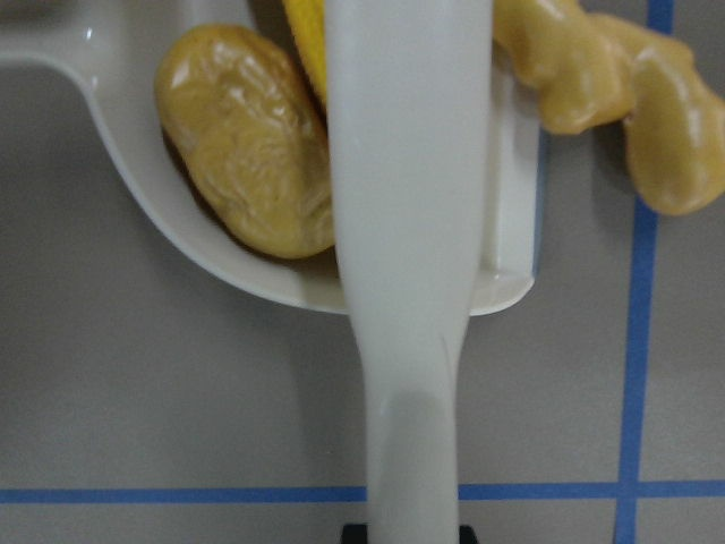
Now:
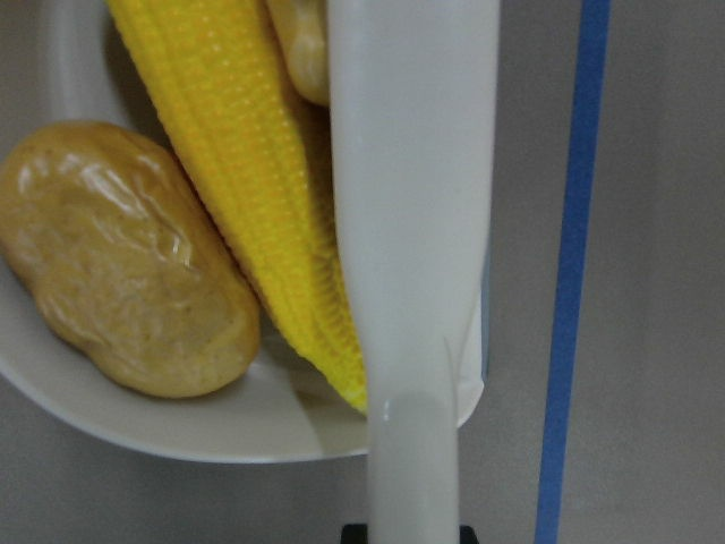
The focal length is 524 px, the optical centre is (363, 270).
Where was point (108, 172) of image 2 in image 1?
[252, 61]
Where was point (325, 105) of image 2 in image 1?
out of view
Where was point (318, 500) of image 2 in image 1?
hidden
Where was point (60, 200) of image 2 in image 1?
[217, 82]
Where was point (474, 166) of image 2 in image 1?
moved
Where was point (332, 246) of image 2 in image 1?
hidden
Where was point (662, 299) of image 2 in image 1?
out of view
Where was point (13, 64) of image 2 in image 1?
out of view
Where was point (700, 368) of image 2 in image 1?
out of view
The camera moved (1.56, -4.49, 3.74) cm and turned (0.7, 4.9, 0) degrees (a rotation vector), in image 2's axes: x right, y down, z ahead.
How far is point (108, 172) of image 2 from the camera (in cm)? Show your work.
In image 1: (252, 61)
Lens distortion: small
With the camera's turn undone = (252, 61) rotated by (-0.7, -4.9, 0) degrees = (205, 64)
Parallax in y = 64 − 172 = -108 px
Pixels from centre = 64 − 270 = -206 px
Depth = (focal length × move down − pixels from centre × move ahead) ÷ parallax = (524 × (-4.49) − (-206) × 3.74) ÷ (-108) = (-2352.76 − (-770.44)) ÷ (-108) = -1582.32 ÷ (-108) = 14.7 cm
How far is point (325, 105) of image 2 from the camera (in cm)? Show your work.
In image 1: out of view, so can't triangulate
Depth by eye ≈ 14.3 cm
